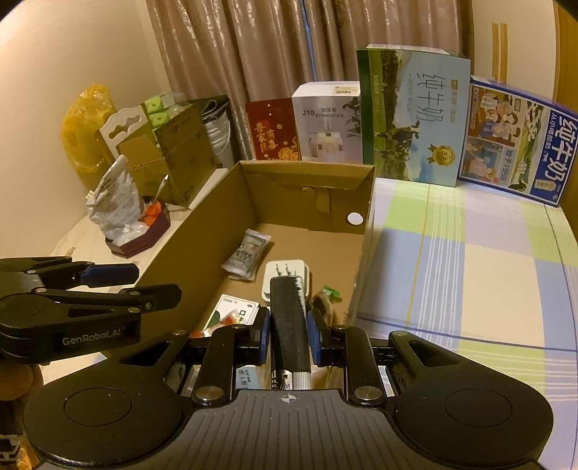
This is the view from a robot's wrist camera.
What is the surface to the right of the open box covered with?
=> It is covered with a pastel checked cloth in white, blue and green.
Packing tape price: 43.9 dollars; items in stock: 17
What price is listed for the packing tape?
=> 43.9 dollars
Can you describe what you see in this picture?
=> A black gripper holds a dark, slim object over an open cardboard box containing assorted small items, with more boxes and a curtain behind it.
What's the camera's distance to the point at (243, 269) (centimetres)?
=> 39.3 cm
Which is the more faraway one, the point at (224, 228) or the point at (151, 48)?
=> the point at (151, 48)
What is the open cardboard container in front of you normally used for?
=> It is normally used for storing or carrying things.
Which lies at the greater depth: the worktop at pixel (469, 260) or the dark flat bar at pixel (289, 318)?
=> the worktop
